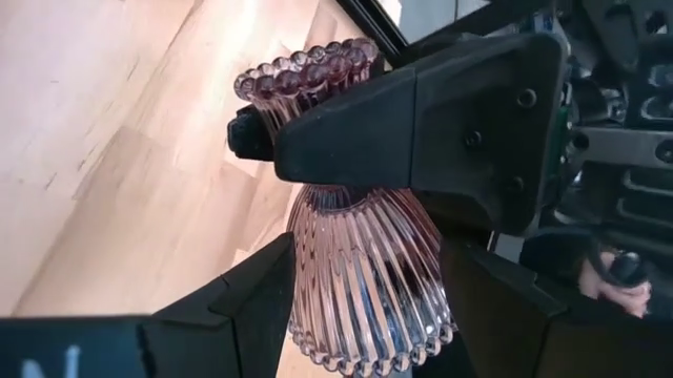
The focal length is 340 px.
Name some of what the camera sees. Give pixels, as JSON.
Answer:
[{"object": "pink ribbed glass candle holder", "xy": [358, 261]}]

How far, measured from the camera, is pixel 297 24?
1.528ft

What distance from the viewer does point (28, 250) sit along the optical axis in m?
0.225

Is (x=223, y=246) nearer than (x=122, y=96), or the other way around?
(x=122, y=96)

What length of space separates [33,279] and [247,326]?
0.248 m

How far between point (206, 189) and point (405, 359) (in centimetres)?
27.0

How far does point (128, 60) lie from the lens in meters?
0.292

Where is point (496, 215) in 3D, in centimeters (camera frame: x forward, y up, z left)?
(9.7, -0.7, -4.5)

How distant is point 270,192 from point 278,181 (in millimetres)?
18

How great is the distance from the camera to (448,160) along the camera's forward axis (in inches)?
3.66

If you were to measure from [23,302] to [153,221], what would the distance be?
9.5cm

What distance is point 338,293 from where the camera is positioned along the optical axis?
11.3cm

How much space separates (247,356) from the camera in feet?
0.210

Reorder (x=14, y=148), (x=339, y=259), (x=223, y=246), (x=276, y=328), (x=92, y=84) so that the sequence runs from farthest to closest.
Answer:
(x=223, y=246) → (x=92, y=84) → (x=14, y=148) → (x=339, y=259) → (x=276, y=328)

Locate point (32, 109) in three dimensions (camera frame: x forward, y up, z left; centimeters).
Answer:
(23.8, 5.8, 21.7)

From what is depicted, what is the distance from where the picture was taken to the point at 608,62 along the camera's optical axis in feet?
0.307

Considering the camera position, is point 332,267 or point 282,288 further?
point 332,267

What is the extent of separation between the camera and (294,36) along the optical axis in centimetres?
45.8
